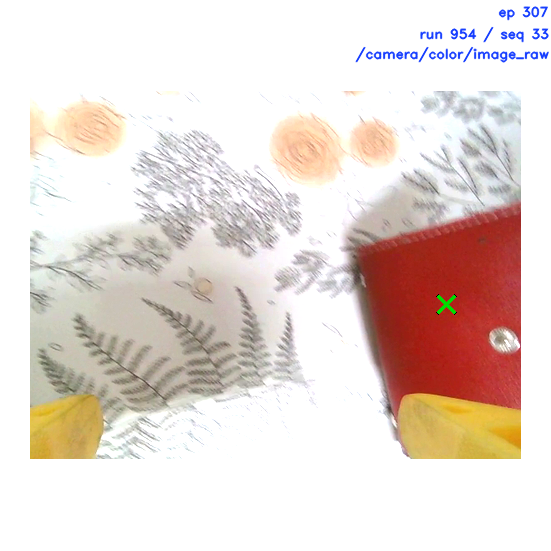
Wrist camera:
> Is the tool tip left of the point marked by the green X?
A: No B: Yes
B
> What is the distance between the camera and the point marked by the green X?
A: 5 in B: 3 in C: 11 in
A
